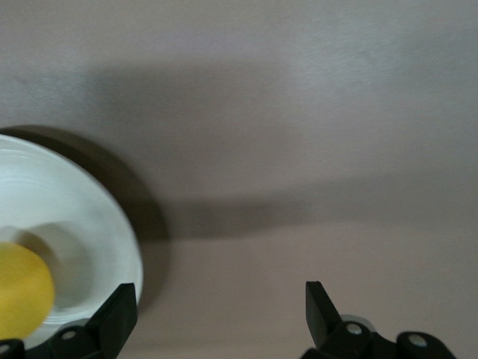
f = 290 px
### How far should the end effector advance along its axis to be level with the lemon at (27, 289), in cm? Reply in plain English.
To be level with the lemon at (27, 289), the gripper must still advance 4.2cm.

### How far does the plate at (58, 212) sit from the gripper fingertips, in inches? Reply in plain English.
The separation between the fingertips and the plate at (58, 212) measures 6.0in.

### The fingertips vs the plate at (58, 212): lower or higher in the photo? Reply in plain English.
In the photo, the fingertips appear lower than the plate at (58, 212).

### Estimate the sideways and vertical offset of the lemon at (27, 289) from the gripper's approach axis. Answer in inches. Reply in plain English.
The in-plane displacement from the gripper axis to the lemon at (27, 289) amounts to 5.6in to the left and 0.9in down.

